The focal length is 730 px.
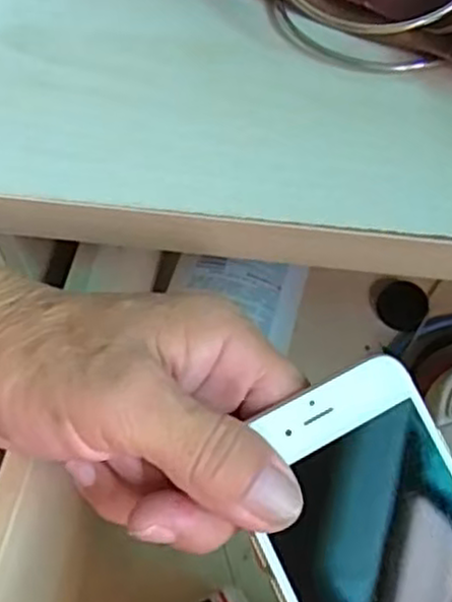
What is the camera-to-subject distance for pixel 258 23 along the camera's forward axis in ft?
1.025

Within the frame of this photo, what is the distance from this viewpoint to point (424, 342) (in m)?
0.467

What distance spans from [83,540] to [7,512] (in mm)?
109

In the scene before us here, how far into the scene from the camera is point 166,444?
20.4 cm

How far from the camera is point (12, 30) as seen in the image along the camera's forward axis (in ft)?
1.044

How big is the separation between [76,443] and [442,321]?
319mm

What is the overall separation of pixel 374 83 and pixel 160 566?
0.884ft

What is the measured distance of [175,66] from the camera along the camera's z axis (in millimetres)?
301

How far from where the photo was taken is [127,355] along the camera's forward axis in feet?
0.689

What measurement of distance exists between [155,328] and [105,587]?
8.89 inches

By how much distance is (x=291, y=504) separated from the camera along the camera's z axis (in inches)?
8.44

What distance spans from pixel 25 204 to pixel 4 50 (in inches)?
3.39

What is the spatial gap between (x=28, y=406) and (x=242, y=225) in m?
0.096

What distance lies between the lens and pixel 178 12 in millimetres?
320

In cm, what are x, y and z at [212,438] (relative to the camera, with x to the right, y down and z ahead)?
(-0.3, 3.7, 20.7)

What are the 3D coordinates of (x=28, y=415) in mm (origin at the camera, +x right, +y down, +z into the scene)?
(-53, 30, 211)

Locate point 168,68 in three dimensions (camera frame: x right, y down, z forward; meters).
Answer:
(-0.024, -0.099, 0.302)

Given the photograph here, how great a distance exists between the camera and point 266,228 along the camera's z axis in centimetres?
26.1
